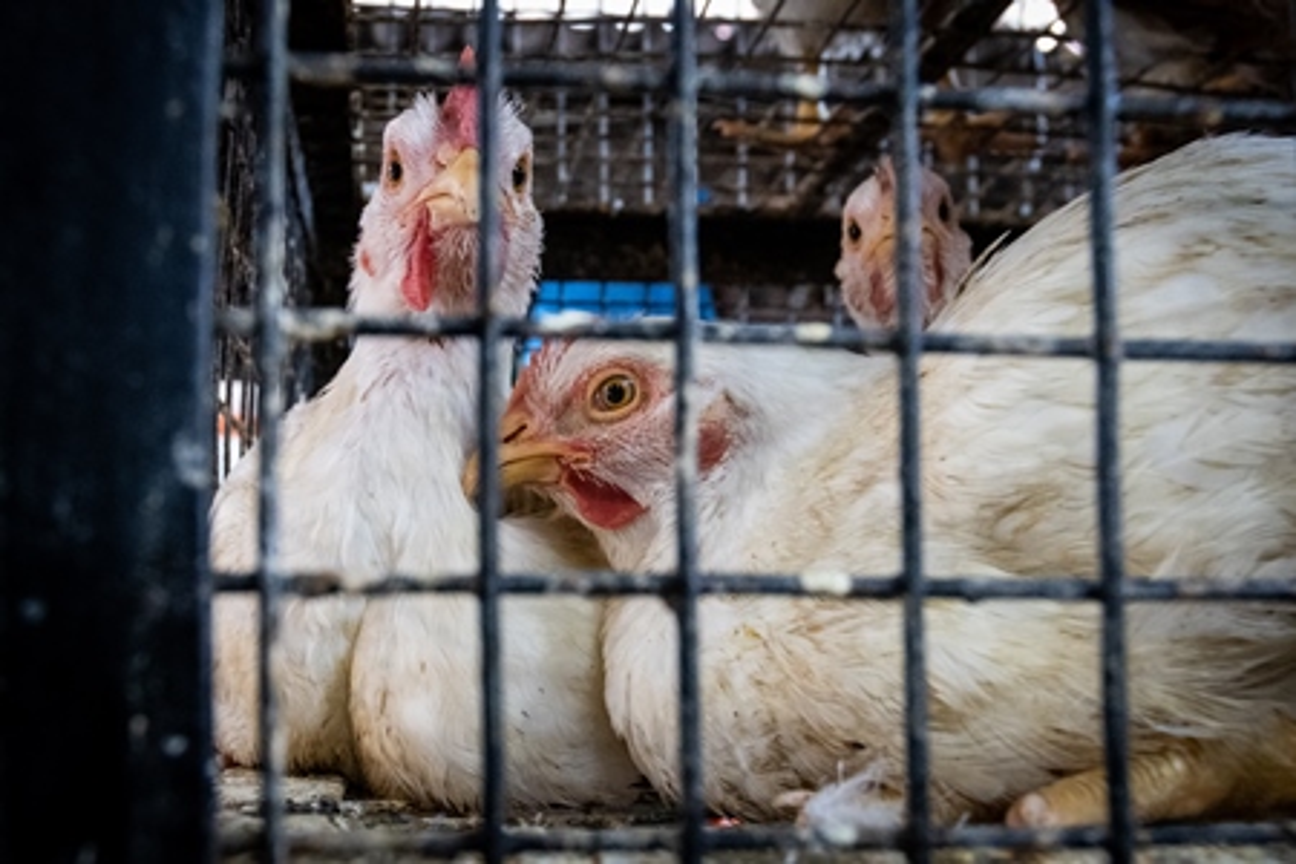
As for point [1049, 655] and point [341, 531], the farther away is point [341, 531].
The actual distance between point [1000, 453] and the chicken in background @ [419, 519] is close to 207 mm.
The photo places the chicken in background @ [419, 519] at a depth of 671 mm.
